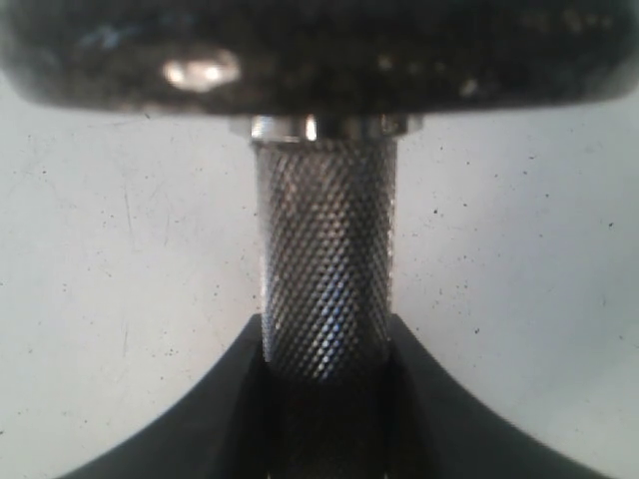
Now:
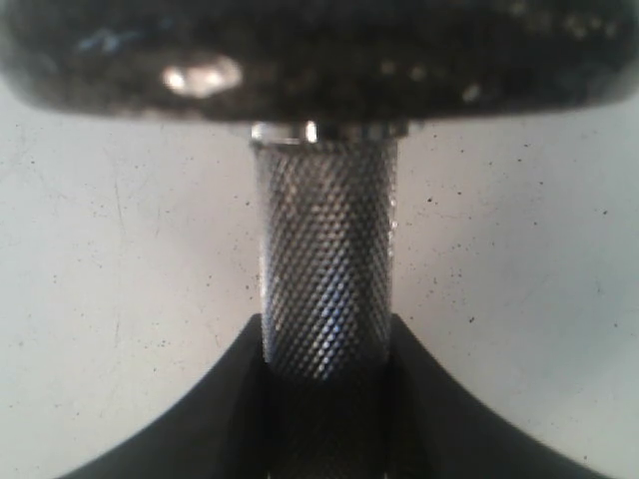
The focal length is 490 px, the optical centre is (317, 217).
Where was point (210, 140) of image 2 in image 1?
[218, 151]
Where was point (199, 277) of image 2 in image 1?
[206, 287]
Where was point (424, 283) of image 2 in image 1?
[430, 294]
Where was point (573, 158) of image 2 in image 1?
[578, 170]
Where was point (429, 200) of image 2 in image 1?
[435, 211]
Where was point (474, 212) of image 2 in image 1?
[480, 223]
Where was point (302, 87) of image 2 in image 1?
moved
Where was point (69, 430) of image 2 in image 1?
[77, 438]
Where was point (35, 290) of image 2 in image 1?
[45, 299]
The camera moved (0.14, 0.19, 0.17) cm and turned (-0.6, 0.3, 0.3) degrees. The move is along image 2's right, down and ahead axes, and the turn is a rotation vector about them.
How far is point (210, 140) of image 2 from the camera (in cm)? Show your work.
Same point in image 1: (218, 151)
Lens distortion: small
With the camera's turn undone = (218, 151) rotated by (0.6, -0.3, -0.3) degrees = (215, 146)
Parallax in y = 146 - 140 = 6 px, too small to triangulate
Depth by eye ~ 16.8 cm
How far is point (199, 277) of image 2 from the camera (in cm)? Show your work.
Same point in image 1: (206, 287)
Lens distortion: small
With the camera's turn undone = (206, 287) rotated by (0.6, -0.3, -0.3) degrees = (204, 282)
Parallax in x = 204 - 199 = 5 px, too small to triangulate
Depth by eye ~ 16.7 cm
